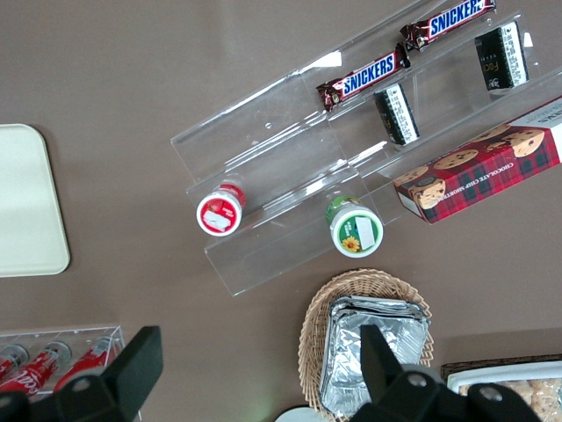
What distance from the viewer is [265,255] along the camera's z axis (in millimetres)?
515

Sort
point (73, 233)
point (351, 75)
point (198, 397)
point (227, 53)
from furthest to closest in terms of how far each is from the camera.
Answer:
point (198, 397) → point (73, 233) → point (227, 53) → point (351, 75)

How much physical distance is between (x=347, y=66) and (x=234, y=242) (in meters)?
0.318

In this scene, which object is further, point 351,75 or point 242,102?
point 242,102

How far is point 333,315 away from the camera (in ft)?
1.851

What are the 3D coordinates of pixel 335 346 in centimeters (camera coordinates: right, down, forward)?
(7.8, 22.3, 56.3)

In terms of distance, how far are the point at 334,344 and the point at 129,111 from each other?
19.48 inches

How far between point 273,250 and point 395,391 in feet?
1.380

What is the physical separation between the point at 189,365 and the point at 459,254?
54.1cm

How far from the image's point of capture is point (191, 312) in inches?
25.27

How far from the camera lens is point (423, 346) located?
60.1cm

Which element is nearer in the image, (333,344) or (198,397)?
(333,344)

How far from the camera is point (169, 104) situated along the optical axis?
55.2 cm

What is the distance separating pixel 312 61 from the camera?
537 millimetres

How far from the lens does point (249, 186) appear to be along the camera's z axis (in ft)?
1.908

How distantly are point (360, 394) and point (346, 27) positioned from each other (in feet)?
1.920

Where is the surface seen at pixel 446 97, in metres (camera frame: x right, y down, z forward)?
(0.253, -0.176, 0.553)

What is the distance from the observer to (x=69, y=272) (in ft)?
2.042

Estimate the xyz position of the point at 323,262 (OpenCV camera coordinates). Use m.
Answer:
(0.066, 0.096, 0.620)

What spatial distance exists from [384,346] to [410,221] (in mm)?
513

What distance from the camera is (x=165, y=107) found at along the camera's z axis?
21.76 inches

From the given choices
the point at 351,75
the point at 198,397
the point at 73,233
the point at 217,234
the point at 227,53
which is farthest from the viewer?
the point at 198,397

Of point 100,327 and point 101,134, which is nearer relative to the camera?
point 101,134
